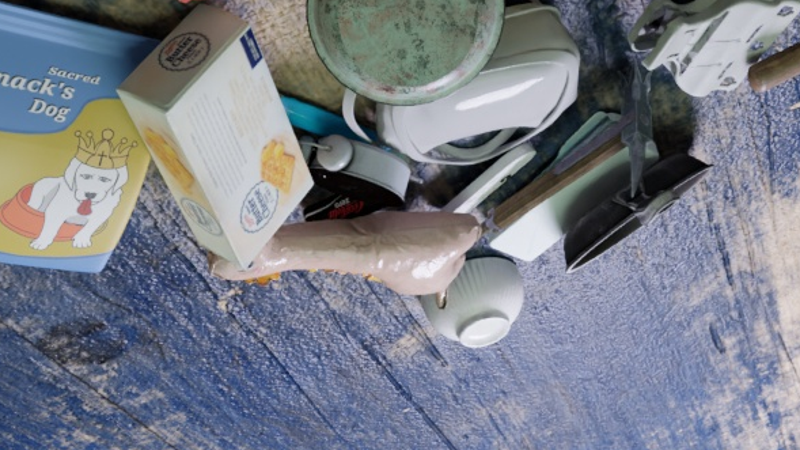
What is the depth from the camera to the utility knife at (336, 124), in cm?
113.0
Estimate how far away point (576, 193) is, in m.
1.241
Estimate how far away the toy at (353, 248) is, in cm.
119.8
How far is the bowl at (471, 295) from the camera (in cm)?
138.7
